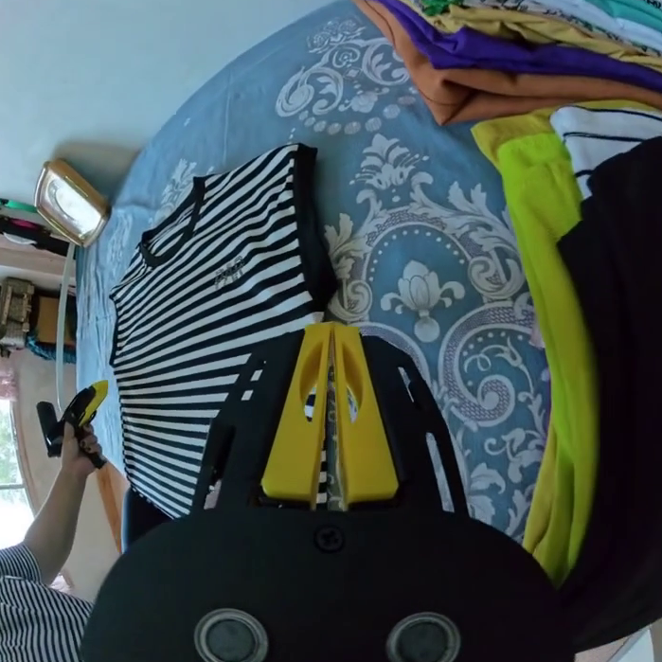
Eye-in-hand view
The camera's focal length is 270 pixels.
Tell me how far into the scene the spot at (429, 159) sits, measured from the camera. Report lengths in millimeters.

Approximately 249 mm

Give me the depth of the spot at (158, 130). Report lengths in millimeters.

Approximately 730 mm

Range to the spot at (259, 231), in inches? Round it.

Approximately 14 in

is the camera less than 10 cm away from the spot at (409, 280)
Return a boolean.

False

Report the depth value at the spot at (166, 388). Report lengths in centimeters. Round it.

Approximately 47 cm

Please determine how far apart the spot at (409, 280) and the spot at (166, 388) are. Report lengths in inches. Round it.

Approximately 19 in

